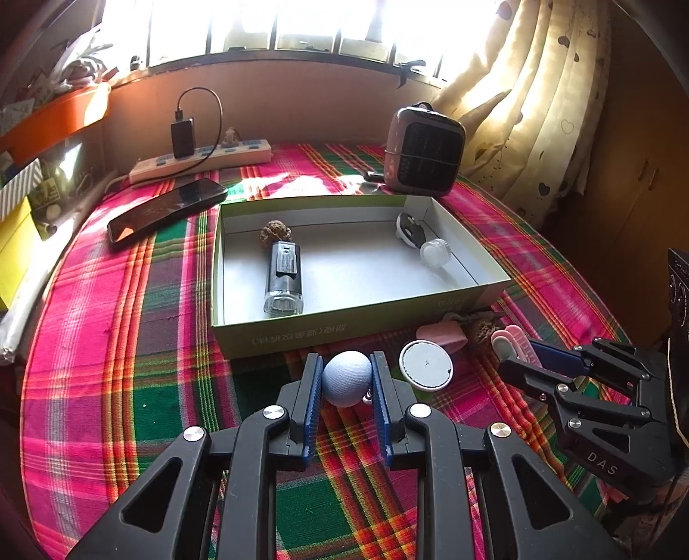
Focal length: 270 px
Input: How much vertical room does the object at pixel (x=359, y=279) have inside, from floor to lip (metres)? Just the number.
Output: 0.04
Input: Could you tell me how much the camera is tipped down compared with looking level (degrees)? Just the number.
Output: 43
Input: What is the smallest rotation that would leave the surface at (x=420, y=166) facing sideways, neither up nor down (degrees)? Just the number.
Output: 4
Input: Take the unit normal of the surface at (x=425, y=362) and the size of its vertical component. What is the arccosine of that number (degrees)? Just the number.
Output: 1
